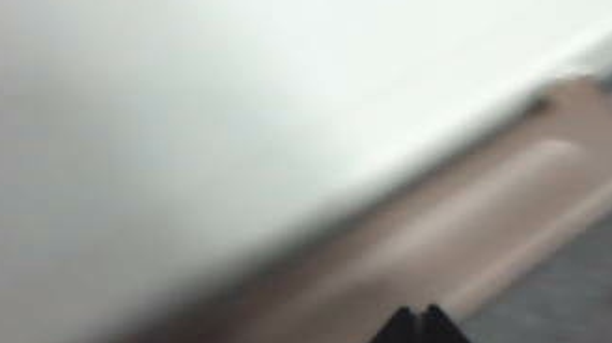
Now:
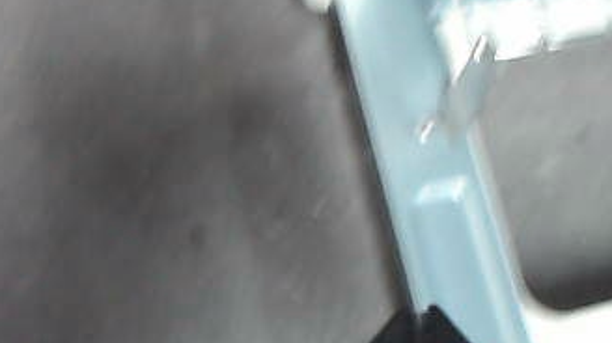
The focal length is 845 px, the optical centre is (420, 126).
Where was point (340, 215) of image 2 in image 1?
out of view
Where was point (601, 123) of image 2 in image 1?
out of view
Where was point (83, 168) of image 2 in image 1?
out of view
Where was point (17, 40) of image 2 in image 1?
out of view
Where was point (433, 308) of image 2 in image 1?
on the gripper
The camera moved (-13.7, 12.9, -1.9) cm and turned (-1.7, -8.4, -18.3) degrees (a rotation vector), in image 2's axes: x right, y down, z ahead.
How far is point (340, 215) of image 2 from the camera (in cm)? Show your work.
In image 1: out of view, so can't triangulate
Depth by eye ≈ 29.2 cm
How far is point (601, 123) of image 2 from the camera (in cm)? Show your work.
In image 1: out of view, so can't triangulate
Depth by eye ≈ 33.0 cm
